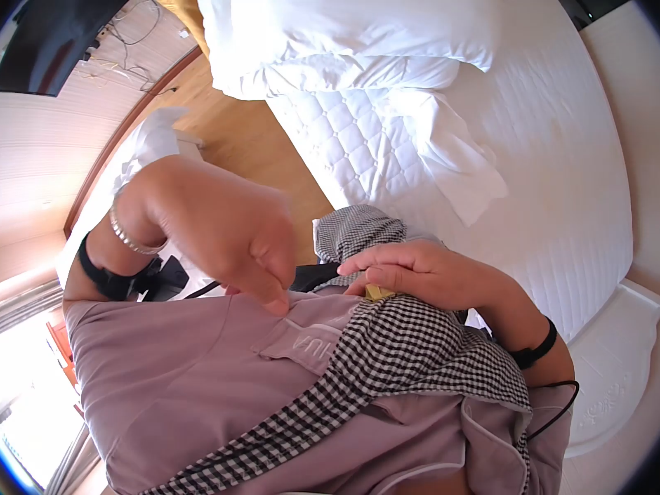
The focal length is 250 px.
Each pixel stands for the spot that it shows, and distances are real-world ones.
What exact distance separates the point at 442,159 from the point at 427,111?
142 millimetres

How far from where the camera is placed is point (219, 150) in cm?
131.9

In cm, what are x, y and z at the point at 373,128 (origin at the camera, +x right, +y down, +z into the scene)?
(12.2, -33.0, 63.9)

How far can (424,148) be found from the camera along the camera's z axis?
644 millimetres

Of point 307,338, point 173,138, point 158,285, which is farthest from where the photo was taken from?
point 173,138

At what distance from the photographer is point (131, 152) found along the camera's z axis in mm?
742

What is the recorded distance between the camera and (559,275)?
718 millimetres

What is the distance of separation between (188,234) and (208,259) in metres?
0.019

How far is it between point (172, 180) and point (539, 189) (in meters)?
0.996

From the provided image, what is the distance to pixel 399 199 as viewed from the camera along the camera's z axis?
2.334ft

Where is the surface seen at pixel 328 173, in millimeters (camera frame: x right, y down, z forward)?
(-3, -207, 684)

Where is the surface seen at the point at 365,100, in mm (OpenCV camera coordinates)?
(99, -403, 607)

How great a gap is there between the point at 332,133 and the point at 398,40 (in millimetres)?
325

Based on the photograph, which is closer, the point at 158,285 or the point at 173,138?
the point at 158,285

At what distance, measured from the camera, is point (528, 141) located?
60.9 centimetres

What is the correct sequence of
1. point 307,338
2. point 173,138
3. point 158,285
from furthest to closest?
point 173,138
point 158,285
point 307,338

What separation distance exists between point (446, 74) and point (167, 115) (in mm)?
1099

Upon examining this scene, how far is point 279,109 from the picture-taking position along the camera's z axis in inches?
24.34

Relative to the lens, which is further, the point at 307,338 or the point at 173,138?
the point at 173,138

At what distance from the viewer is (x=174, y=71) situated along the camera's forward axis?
112.2 centimetres

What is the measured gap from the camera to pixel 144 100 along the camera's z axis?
3.762ft

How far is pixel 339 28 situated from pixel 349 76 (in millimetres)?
139
